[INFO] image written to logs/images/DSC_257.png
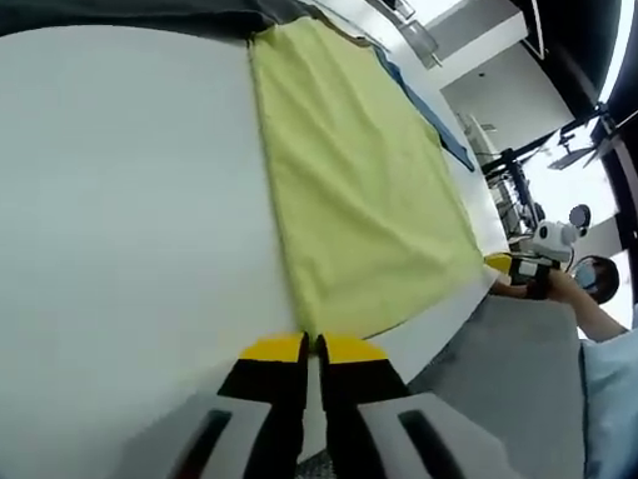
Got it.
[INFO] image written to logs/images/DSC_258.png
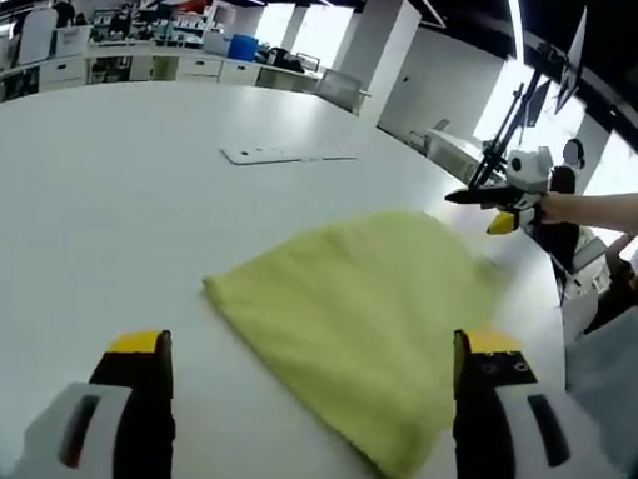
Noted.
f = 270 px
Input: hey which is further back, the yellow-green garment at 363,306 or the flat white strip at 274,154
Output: flat white strip
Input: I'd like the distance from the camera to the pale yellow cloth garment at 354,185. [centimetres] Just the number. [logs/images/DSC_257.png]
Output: 19.2
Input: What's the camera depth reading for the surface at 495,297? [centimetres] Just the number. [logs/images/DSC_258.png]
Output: 31.0
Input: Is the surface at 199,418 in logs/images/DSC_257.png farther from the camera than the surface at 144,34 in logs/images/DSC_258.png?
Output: No.
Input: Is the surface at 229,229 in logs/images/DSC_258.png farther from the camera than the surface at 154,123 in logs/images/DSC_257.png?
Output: Yes.
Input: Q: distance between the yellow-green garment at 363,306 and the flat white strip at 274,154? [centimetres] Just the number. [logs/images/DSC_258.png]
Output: 29.5
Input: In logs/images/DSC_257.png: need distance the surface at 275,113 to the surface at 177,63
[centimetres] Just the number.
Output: 7.6
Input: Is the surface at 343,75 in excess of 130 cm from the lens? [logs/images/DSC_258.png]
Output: Yes.
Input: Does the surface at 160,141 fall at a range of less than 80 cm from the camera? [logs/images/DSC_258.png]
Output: Yes.
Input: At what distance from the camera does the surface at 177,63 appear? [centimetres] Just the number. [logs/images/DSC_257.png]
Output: 12.0
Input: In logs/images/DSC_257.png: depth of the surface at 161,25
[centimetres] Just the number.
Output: 11.6
